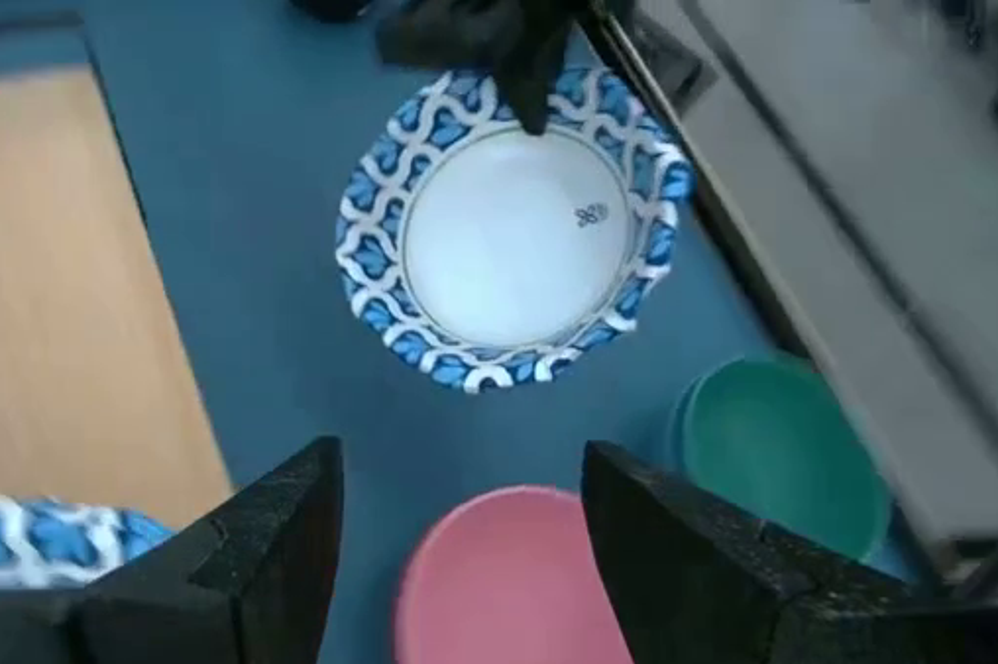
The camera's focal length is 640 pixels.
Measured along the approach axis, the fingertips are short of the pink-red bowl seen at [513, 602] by 21 cm.
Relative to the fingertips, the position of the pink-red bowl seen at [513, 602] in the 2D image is lower.
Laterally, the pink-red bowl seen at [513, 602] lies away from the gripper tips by 5 cm to the right.
